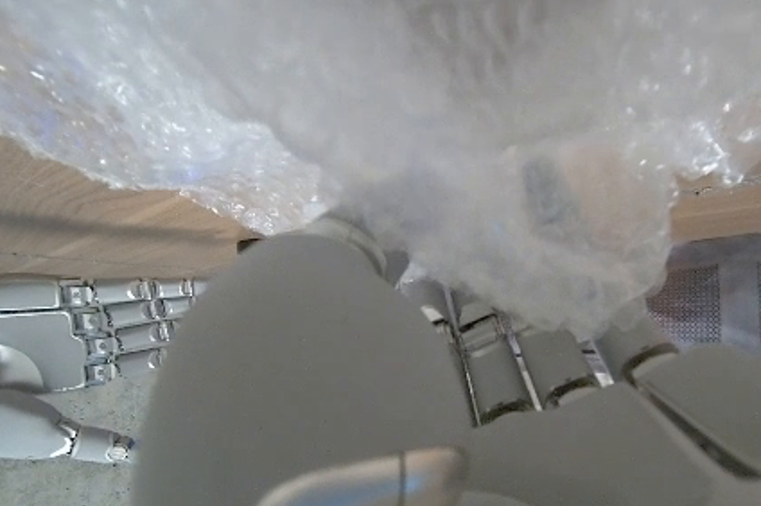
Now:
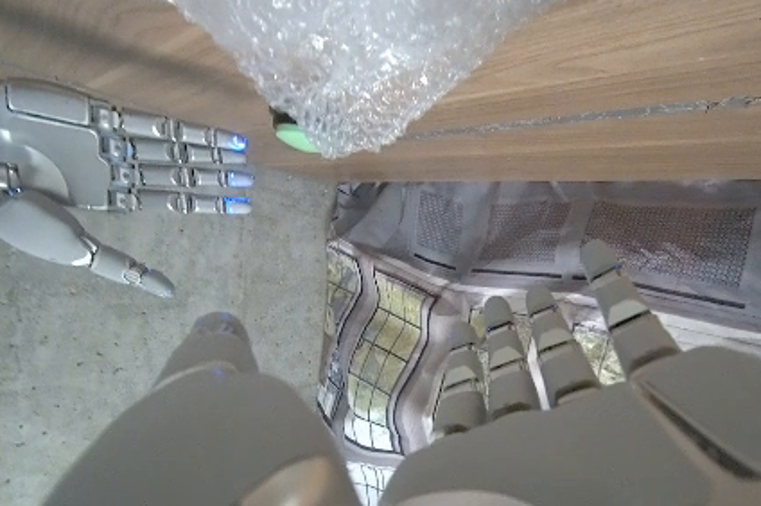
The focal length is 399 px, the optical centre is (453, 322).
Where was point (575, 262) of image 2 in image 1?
hidden
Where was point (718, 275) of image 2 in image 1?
[699, 333]
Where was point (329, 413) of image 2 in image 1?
out of view
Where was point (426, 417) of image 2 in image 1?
out of view
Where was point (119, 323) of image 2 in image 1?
[87, 482]
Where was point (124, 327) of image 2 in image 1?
[93, 485]
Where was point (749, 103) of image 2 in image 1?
[699, 191]
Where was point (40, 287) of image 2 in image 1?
out of view
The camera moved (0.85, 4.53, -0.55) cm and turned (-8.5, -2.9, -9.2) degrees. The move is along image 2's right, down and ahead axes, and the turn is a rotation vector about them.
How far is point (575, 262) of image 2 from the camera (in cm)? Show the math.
Same point in image 1: hidden, so can't triangulate
Depth ≈ 62.0 cm
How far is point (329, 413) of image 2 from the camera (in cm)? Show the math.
Same point in image 1: out of view, so can't triangulate
Depth ≈ 102.0 cm
